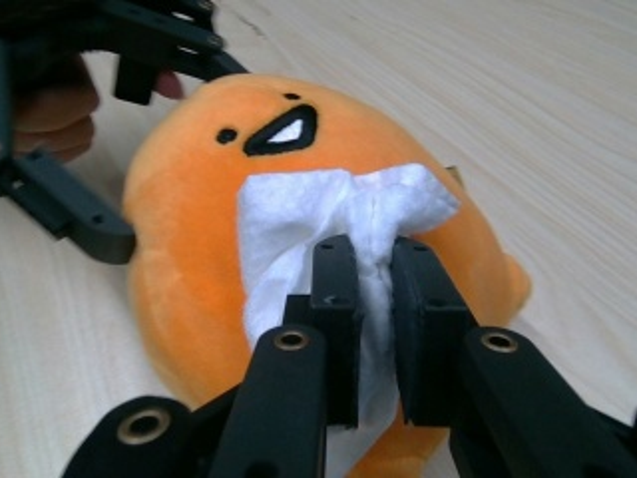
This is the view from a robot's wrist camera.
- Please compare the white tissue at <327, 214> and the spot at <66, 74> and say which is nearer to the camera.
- The white tissue at <327, 214>.
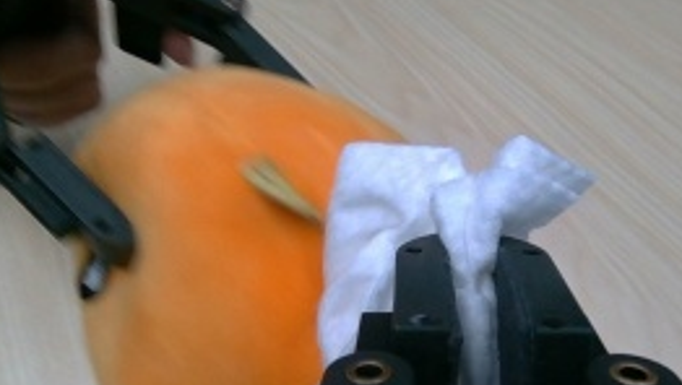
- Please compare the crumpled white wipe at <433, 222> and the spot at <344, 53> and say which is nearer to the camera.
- The crumpled white wipe at <433, 222>.
